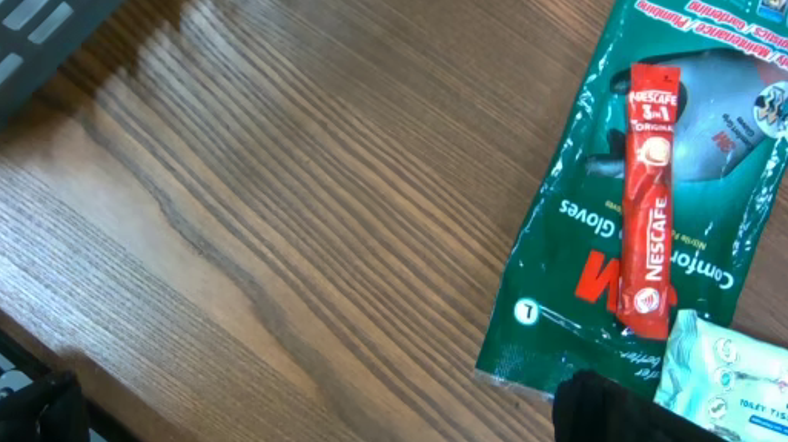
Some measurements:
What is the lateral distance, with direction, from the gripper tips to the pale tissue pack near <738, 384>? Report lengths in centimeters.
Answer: right 22.1
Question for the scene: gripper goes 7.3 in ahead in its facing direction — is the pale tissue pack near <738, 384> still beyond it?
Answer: no
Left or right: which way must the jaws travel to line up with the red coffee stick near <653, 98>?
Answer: right
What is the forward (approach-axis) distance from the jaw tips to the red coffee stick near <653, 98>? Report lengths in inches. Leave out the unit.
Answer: 8.4
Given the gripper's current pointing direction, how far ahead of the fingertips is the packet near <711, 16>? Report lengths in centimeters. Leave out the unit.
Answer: 24.0
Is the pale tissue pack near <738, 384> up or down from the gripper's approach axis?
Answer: down
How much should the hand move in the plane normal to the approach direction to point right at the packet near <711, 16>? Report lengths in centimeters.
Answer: right 22.3 and up 5.4
